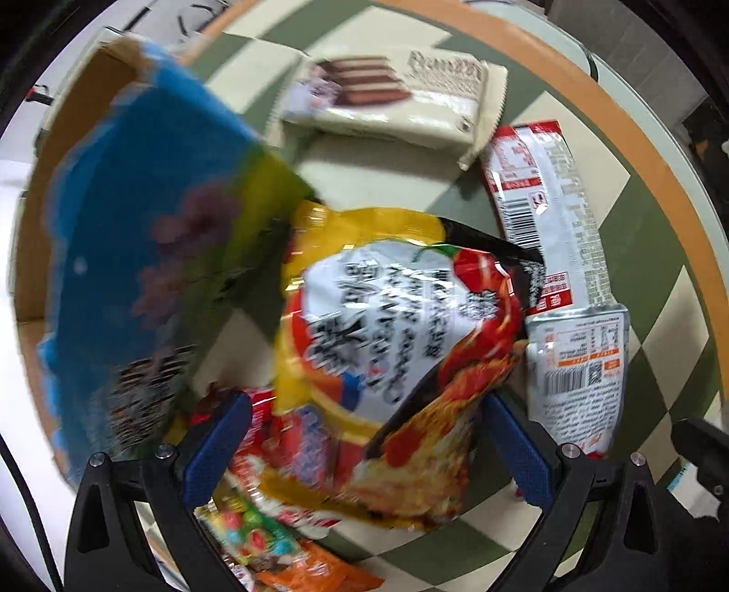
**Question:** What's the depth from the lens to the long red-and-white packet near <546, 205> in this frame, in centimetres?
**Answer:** Approx. 9 centimetres

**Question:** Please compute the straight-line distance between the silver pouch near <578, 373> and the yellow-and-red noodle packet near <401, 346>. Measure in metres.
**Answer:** Approx. 0.09 metres

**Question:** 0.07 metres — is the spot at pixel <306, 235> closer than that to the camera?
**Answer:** Nope

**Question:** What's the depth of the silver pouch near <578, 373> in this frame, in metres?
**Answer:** Approx. 0.09 metres

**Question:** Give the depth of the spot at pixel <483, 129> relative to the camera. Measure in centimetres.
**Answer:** Approx. 8 centimetres

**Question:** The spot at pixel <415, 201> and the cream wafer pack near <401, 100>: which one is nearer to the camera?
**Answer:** The cream wafer pack near <401, 100>

